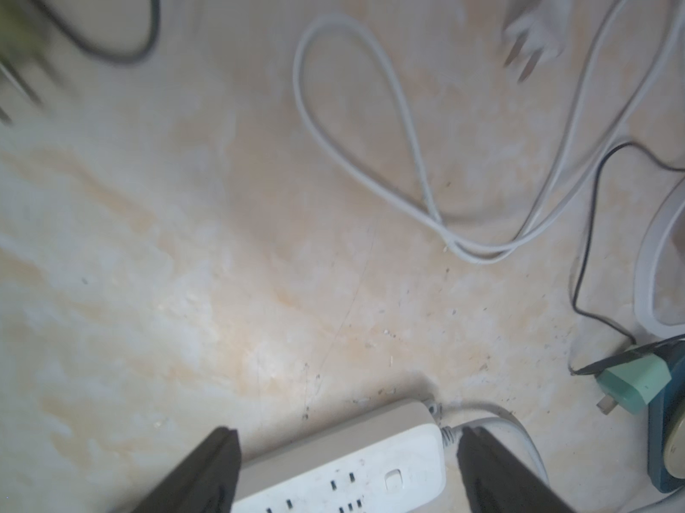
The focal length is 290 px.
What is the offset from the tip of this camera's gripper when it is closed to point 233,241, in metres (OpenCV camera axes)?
(-0.055, -0.059, 0.055)

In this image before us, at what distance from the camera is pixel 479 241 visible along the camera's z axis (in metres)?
0.190

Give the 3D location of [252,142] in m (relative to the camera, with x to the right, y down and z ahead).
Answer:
(-0.043, -0.051, 0.138)

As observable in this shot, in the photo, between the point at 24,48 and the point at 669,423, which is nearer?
the point at 24,48

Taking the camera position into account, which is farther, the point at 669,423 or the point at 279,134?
the point at 669,423

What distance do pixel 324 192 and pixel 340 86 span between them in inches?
1.91

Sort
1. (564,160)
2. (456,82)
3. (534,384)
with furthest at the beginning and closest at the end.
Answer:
1. (534,384)
2. (564,160)
3. (456,82)

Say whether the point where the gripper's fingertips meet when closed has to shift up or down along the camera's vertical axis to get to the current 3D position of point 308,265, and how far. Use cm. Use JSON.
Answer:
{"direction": "up", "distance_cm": 4.7}

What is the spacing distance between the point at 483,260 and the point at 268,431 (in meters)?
0.179

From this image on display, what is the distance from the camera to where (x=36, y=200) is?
0.397ft

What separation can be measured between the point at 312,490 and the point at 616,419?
330 millimetres

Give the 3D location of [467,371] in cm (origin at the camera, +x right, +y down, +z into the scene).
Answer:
(9.5, 8.3, 22.1)

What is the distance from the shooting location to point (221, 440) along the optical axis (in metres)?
0.080

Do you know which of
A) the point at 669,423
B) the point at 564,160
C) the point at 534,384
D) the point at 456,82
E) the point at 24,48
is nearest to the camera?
the point at 24,48

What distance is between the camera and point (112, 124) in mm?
121

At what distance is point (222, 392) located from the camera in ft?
0.564

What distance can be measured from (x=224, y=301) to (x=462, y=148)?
15.8 centimetres

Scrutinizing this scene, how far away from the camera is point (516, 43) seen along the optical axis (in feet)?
0.523

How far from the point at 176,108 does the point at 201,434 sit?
17.5 cm

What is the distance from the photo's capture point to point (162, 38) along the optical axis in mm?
118

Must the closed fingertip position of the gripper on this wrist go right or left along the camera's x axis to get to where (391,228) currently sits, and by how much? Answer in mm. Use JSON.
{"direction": "right", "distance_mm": 31}

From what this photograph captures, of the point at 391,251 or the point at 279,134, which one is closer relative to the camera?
the point at 279,134

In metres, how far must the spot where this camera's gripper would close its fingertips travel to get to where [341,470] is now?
0.113

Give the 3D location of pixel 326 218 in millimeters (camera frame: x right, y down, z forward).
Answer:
(-9, -19, 159)

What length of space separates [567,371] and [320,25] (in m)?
0.309

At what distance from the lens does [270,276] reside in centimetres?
16.0

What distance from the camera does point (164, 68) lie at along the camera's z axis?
0.397 feet
